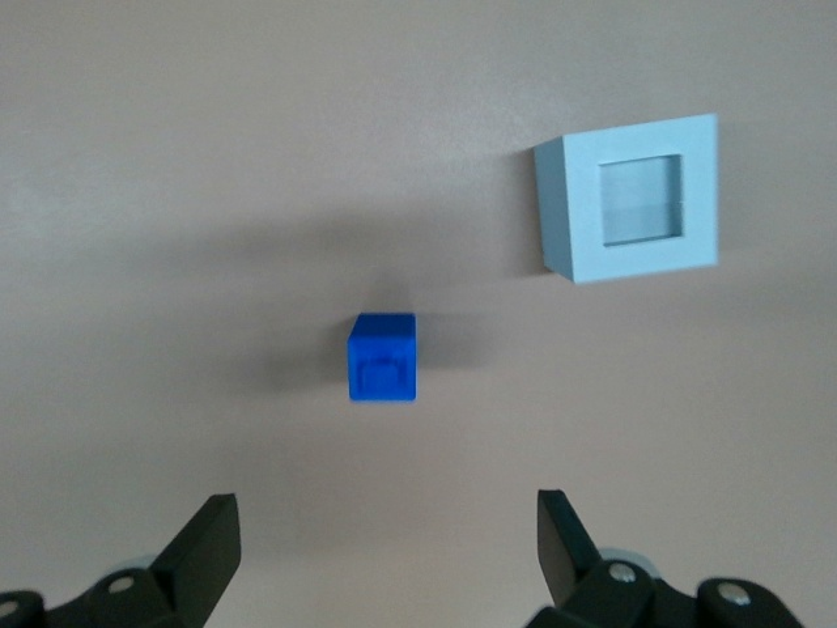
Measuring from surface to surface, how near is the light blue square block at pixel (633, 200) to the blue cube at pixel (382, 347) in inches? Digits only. 3.9
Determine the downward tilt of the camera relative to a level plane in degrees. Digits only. 78
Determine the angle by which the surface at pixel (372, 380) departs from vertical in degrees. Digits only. 84
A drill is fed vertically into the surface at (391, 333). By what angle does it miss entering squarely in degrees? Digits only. 87
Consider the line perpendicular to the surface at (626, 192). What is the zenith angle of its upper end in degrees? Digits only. 3
